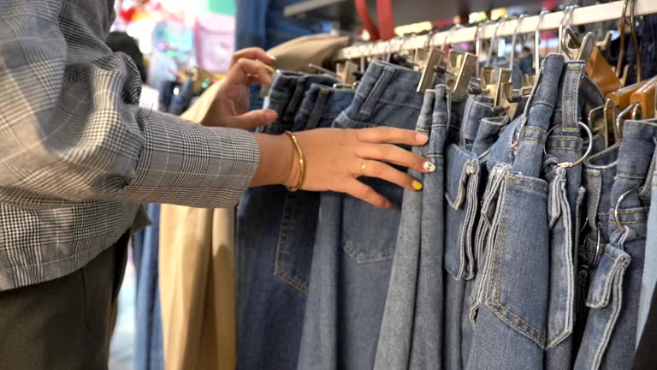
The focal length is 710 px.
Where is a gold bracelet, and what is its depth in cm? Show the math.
Location: (299, 162)
Endpoints: (293, 134), (299, 188)
Size in pixels = √((299 − 293)² + (188 − 134)²) = 54 px
Actual size ≈ 5.8 cm
Distance = focal length × actual size ÷ size in pixels = 710 × 5.8 ÷ 54 = 76.3 cm
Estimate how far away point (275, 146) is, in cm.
72.8
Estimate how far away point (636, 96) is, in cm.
64.3
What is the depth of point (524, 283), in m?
0.603
